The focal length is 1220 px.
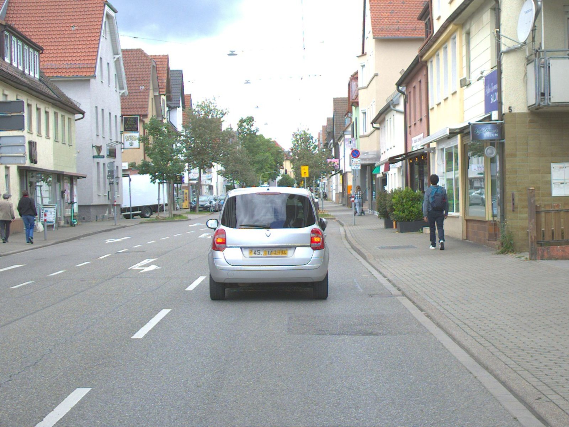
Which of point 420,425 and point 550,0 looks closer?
point 420,425

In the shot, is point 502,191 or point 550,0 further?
point 502,191

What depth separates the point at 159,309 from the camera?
53.6ft

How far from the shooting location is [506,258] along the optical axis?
82.0 feet

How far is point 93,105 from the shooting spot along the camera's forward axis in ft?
220

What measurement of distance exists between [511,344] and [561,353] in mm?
831

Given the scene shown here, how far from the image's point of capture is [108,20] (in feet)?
230

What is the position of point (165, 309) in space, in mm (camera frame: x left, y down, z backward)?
(1603, 1281, -16413)

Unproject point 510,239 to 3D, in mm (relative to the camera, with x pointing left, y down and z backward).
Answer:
(-5257, 595, -28281)

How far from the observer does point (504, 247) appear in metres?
27.5

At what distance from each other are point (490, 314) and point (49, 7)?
197 feet

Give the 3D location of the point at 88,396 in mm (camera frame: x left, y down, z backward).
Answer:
(1532, 1415, -9521)

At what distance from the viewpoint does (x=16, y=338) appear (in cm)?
1322

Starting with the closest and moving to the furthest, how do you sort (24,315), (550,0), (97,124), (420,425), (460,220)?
(420,425)
(24,315)
(550,0)
(460,220)
(97,124)

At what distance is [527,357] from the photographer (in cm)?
1114

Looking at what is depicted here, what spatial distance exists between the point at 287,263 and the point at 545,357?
18.0 feet

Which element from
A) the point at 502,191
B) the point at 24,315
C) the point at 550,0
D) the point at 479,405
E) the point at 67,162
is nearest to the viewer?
the point at 479,405

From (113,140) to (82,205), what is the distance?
39.9ft

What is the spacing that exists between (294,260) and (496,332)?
3.73 meters

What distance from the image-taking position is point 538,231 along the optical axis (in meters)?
25.8

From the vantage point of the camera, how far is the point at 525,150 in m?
25.8

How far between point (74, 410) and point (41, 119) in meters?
43.9

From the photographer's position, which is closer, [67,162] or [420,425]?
[420,425]
